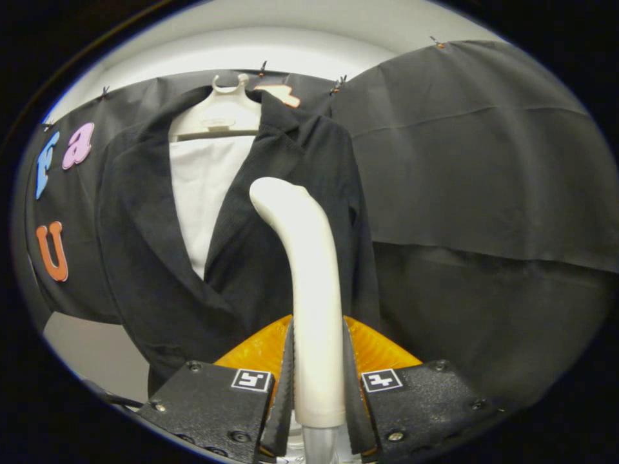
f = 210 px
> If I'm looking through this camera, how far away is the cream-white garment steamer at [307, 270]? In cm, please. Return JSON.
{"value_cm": 12.2}
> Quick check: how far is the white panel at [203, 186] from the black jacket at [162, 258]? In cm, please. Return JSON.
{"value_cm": 10.7}
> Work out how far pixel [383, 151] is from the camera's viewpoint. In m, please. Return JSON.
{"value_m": 0.565}
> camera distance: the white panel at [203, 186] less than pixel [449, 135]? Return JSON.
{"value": true}
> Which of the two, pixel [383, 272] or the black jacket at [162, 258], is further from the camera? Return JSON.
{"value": "pixel [383, 272]"}
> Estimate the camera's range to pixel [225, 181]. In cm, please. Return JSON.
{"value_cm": 22.5}
